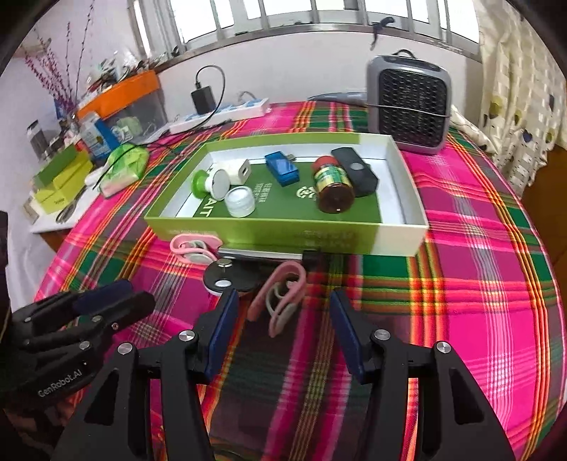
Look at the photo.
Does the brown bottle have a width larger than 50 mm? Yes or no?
No
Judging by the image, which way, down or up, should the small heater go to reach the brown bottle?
Down
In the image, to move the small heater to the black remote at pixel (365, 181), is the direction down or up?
Down
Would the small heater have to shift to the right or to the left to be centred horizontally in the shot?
Left
